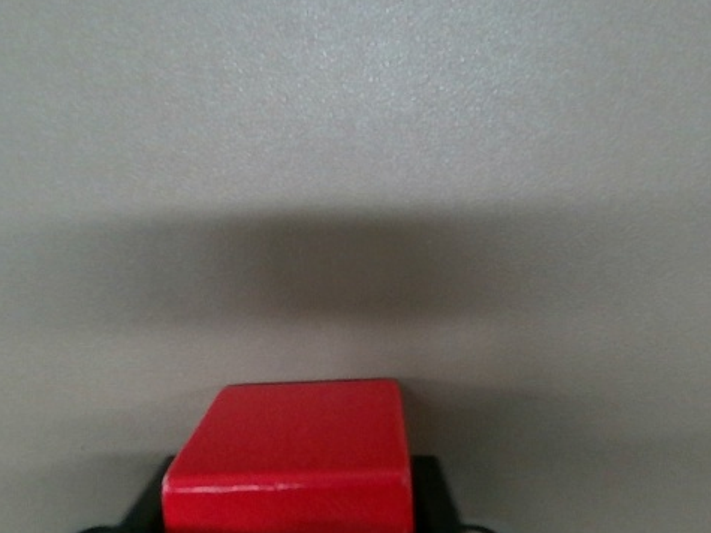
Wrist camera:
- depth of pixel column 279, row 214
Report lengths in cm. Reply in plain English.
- The camera is 14.5 cm from pixel column 279, row 214.
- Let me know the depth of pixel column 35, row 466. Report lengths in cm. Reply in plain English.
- 15.8 cm from the camera.
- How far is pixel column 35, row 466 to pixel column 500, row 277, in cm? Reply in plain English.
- About 13.7 cm, straight-line.
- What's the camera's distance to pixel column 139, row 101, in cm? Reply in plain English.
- Somewhere near 14.0 cm.
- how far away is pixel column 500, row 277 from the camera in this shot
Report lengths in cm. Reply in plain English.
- 14.8 cm from the camera.
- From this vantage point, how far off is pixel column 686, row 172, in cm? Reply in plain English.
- Close to 14.3 cm.
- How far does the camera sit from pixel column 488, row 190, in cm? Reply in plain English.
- Depth: 14.4 cm.
